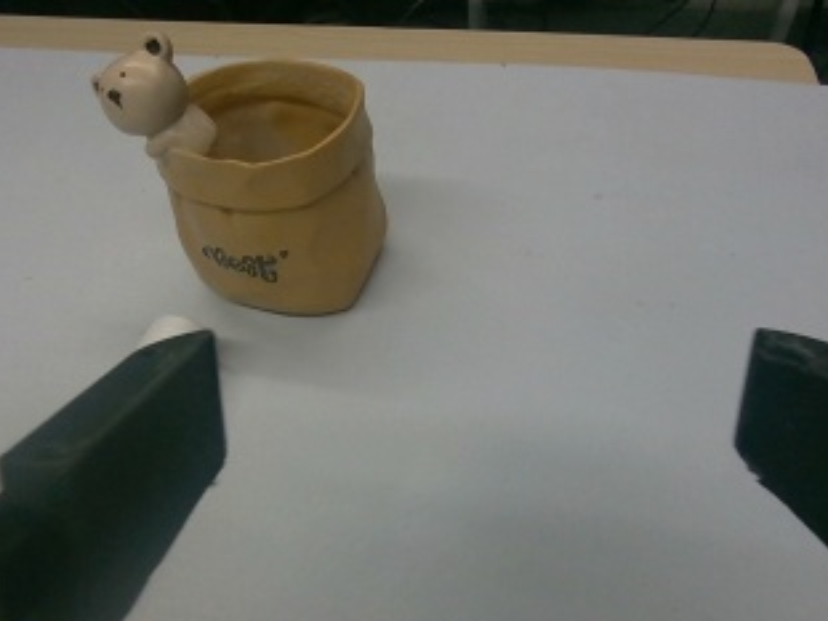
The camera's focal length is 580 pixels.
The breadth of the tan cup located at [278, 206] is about 7.3 cm.
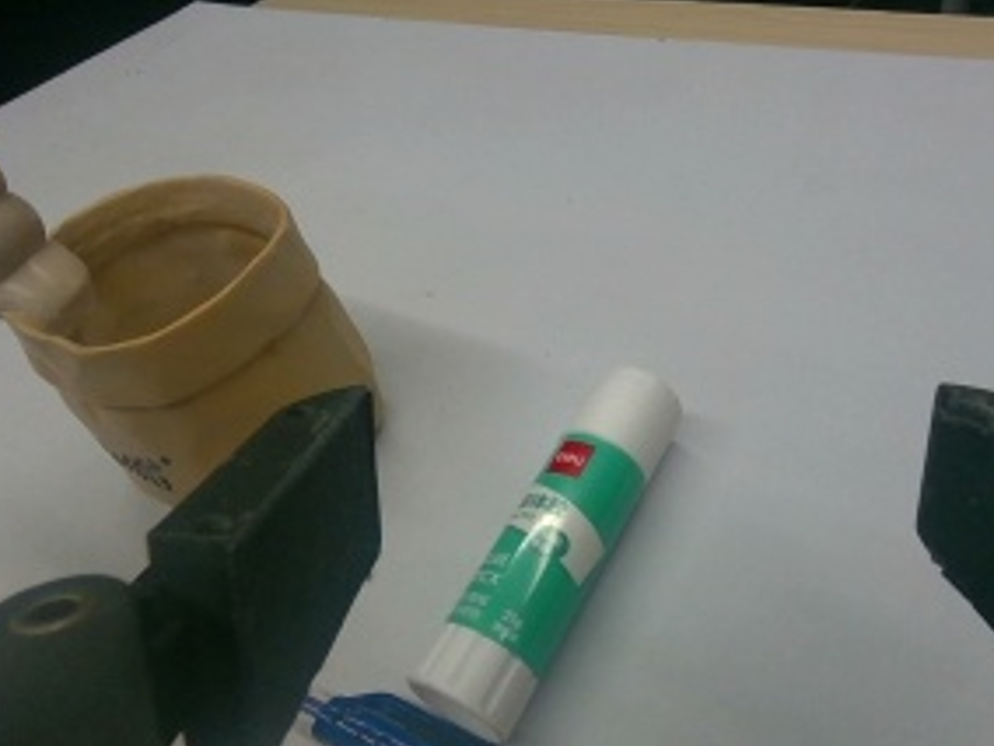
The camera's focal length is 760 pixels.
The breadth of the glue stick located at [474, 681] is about 2.3 cm.
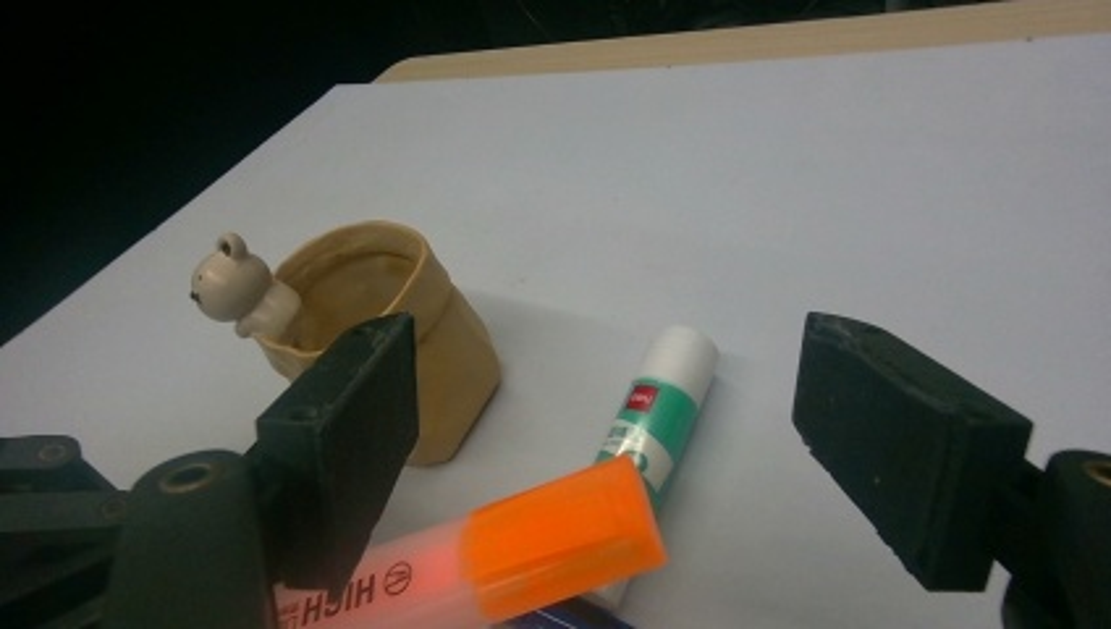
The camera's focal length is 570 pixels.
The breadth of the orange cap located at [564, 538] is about 2.3 cm.
